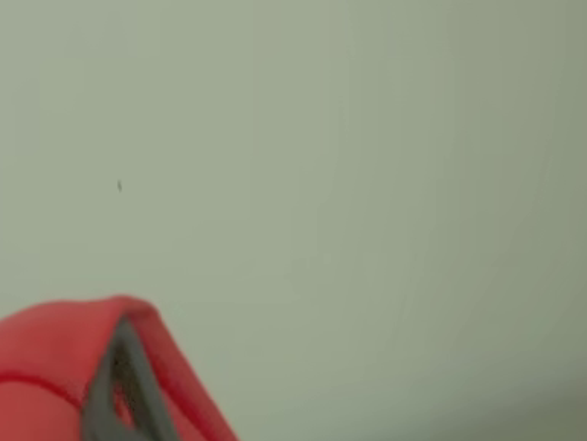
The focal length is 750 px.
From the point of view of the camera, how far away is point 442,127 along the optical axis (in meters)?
0.691

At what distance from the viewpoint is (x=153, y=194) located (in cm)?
55.8

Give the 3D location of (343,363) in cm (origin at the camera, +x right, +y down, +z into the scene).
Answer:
(4.4, 12.7, 71.4)

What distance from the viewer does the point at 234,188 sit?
1.949 feet

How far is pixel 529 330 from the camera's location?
2.737 ft

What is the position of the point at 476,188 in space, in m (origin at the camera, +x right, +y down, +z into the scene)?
(0.148, -0.025, 0.735)

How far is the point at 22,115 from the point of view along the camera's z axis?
0.484m

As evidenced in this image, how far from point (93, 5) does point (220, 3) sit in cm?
9.2

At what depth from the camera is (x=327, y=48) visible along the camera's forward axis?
0.603 m

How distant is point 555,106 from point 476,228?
4.65 inches

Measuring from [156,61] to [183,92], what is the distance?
31 millimetres

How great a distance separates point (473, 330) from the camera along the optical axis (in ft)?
2.594

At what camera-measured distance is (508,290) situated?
80.1 cm

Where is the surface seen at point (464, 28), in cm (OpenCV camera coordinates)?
(12.3, -14.5, 67.1)

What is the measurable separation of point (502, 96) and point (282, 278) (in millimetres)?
233

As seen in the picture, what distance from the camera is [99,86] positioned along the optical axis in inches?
20.06
